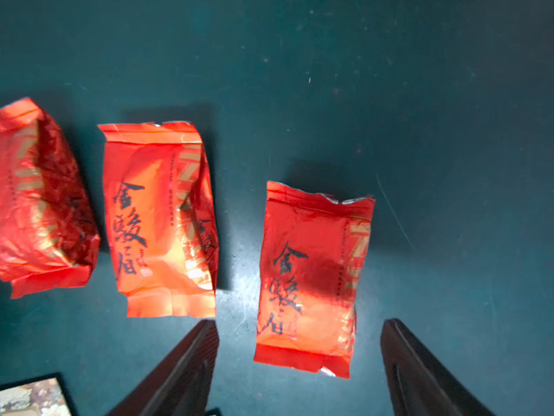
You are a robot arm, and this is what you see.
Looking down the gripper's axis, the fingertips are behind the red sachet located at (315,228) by 4 cm.
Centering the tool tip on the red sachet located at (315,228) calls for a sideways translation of 1 cm right.
